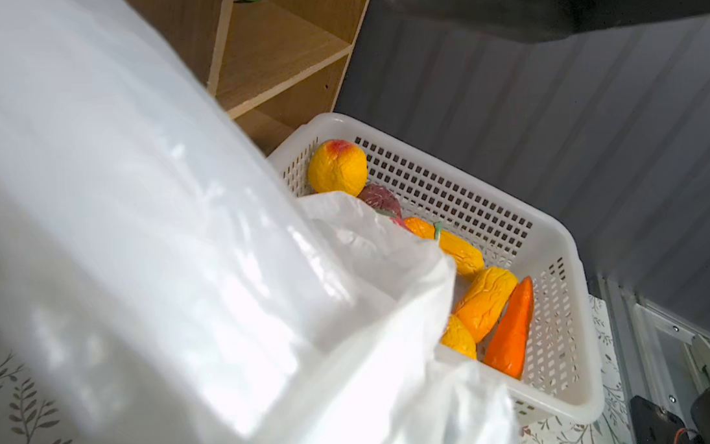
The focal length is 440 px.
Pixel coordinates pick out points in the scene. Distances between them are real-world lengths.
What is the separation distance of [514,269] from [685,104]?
308 mm

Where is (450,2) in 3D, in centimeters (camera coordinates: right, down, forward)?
(2.7, -5.7, 11.4)

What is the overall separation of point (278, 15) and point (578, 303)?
48.1cm

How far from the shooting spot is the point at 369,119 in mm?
682

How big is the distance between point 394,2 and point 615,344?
24.33 inches

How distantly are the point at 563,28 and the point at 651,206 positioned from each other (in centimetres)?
58.5

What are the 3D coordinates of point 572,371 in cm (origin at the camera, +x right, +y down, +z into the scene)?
(20.1, 12.8, 38.9)

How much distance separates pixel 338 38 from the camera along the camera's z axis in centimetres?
57.4

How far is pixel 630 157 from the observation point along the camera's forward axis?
566mm

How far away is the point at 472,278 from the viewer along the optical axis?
1.729 feet

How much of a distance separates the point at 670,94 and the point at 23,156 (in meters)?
0.659

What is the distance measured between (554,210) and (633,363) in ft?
0.730

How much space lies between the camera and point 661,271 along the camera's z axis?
63.5cm

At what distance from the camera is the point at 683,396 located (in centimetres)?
54.0

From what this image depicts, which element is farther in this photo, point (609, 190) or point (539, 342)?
point (609, 190)

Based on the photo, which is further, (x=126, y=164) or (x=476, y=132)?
(x=476, y=132)

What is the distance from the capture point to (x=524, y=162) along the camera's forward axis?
0.626m

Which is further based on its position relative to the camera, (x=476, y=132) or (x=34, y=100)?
(x=476, y=132)

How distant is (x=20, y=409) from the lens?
349 millimetres

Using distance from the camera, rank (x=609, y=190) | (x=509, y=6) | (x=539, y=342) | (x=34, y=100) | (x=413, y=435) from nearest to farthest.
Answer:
1. (x=34, y=100)
2. (x=413, y=435)
3. (x=509, y=6)
4. (x=539, y=342)
5. (x=609, y=190)

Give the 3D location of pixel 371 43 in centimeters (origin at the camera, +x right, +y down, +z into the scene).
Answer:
(2.6, -24.5, 62.1)

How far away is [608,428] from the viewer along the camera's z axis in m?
0.470

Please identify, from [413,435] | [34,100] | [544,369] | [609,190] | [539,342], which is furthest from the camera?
[609,190]
